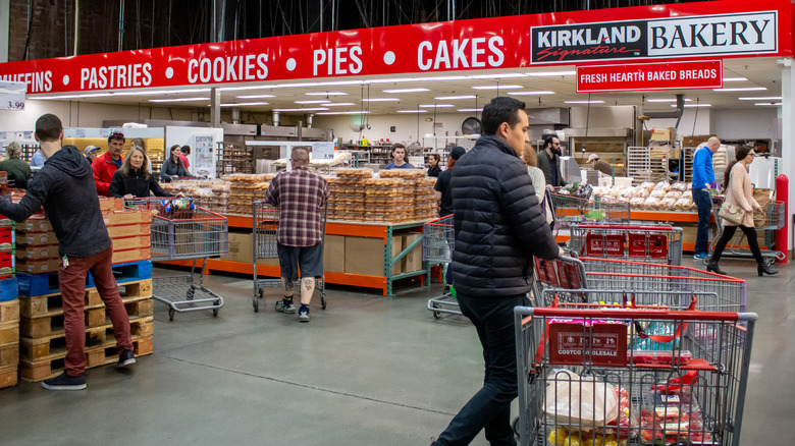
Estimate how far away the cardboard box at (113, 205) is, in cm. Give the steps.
Endpoints: (99, 205), (124, 201)
Real size ≈ 18.0 cm
Size in pixels = √((124 − 99)² + (205 − 201)²) = 25 px
Focal length ≈ 720 px
Depth = focal length × real size / size in pixels = 720 × 18.0 / 25 = 518.4 cm
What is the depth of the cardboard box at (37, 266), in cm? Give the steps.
Endpoints: (15, 266), (58, 264)
Real size ≈ 28.0 cm
Size in pixels = √((58 − 15)² + (266 − 264)²) = 43 px
Depth = focal length × real size / size in pixels = 720 × 28.0 / 43 = 468.8 cm
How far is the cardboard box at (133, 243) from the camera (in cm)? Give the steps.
Endpoints: (112, 244), (150, 241)
Real size ≈ 27.8 cm
Size in pixels = √((150 − 112)² + (244 − 241)²) = 38 px
Depth = focal length × real size / size in pixels = 720 × 27.8 / 38 = 526.7 cm
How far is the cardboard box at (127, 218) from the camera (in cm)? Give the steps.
Endpoints: (103, 218), (151, 215)
Real size ≈ 34.8 cm
Size in pixels = √((151 − 103)² + (218 − 215)²) = 48 px
Depth = focal length × real size / size in pixels = 720 × 34.8 / 48 = 522.0 cm
